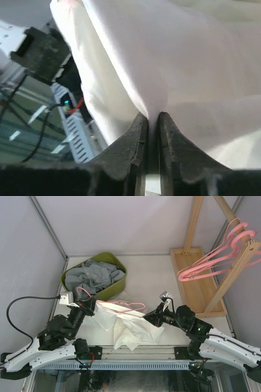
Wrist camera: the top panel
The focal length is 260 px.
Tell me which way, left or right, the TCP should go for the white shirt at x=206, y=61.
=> right
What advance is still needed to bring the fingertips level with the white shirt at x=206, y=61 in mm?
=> 91
